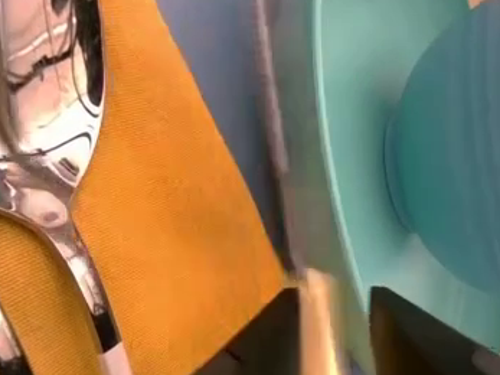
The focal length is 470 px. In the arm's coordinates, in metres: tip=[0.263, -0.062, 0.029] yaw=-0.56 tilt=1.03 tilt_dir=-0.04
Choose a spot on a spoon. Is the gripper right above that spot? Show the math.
Spoon: at (6, 67)
Going straight down, the gripper lands at: (223, 296)
Gap right in the image ≈ -0.059 m
Gap up in the image ≈ 0.045 m
Image right, in the arm's axes = (cos(yaw), sin(yaw)) = (cos(-0.56), sin(-0.56)) = (0.847, -0.531)
Image up, in the arm's axes = (-sin(yaw), cos(yaw)) = (0.531, 0.847)
Move = gap right * image right + gap up * image up = -0.059 * (0.847, -0.531) + 0.045 * (0.531, 0.847) = (-0.026, 0.069) m
Target = tip + move = (0.263, -0.062) + (-0.026, 0.069) = (0.237, 0.007) m
Distance to move = sqrt((-0.026)^2 + 0.069^2) = 0.074 m
Lined up (within 0.02 m)? 0.074 >= 0.02, so no
